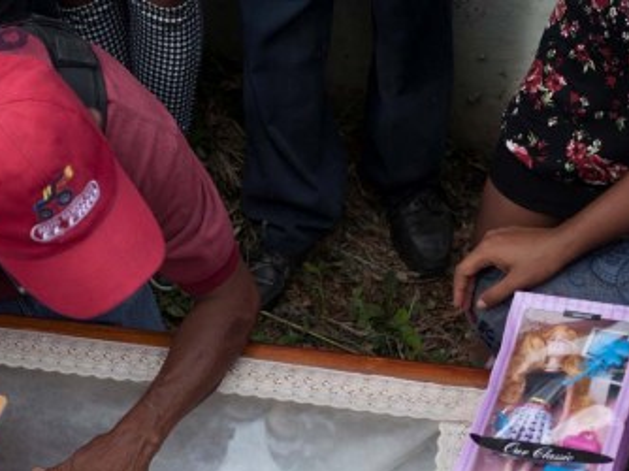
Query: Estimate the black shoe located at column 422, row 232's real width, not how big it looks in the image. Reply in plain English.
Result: roughly 0.09 meters
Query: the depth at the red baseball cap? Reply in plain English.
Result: About 1.91 meters from the camera.
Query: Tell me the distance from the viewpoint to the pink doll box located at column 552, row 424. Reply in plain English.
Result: The camera is 2.01 meters from the pink doll box located at column 552, row 424.
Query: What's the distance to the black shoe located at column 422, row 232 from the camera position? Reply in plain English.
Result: Roughly 2.95 meters from the viewpoint.
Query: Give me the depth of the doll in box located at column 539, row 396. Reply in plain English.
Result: 2.03 meters from the camera.
